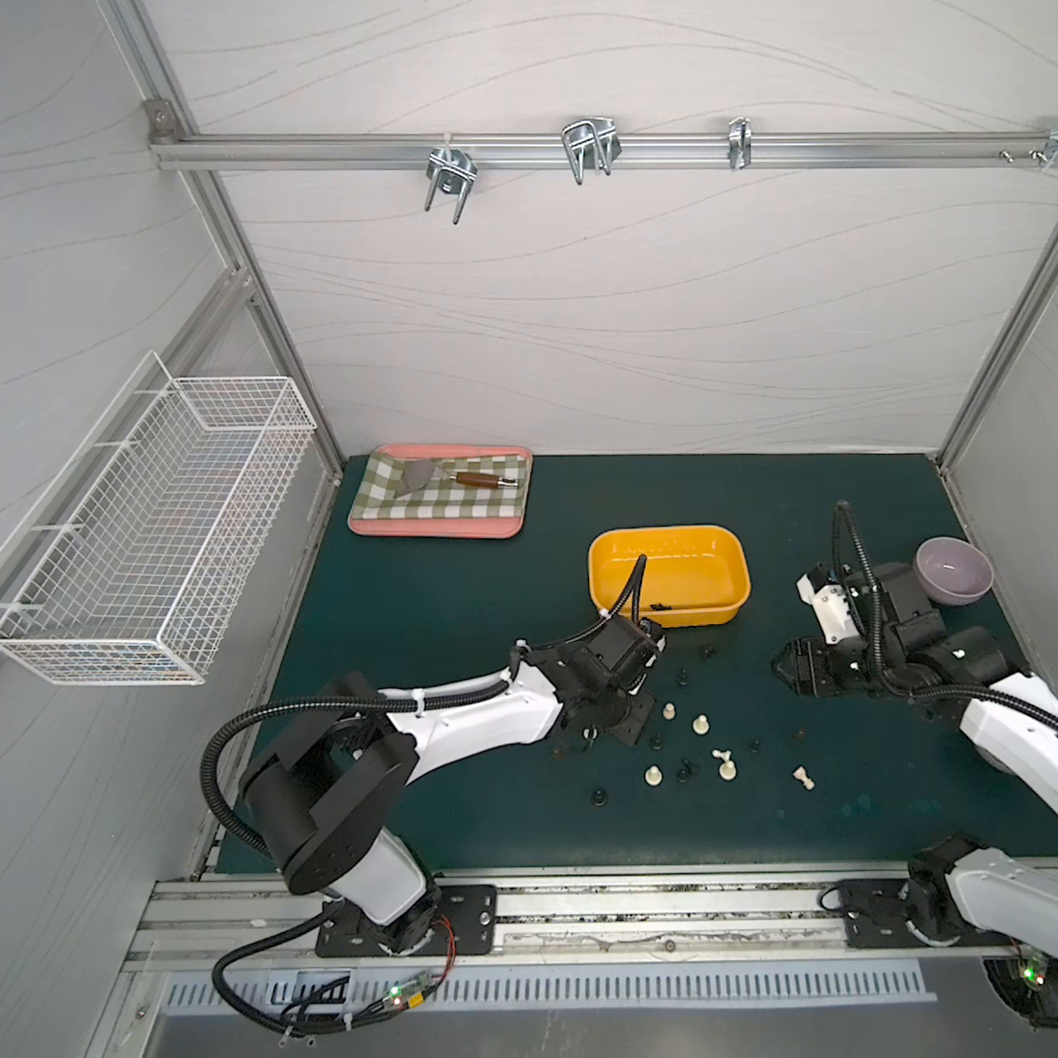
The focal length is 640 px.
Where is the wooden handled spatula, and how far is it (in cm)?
(416, 473), 120.7 cm
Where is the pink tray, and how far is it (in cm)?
(405, 527), 112.9 cm
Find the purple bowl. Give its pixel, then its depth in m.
(948, 570), 1.049 m
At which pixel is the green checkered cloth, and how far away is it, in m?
(441, 495), 1.173 m
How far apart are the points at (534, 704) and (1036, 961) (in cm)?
65.3
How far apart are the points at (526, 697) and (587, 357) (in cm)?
69.1
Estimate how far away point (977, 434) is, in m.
1.197
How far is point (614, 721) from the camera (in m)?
0.747
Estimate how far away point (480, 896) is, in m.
0.762
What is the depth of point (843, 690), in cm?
71.2
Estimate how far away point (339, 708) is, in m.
0.470
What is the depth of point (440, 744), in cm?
48.6
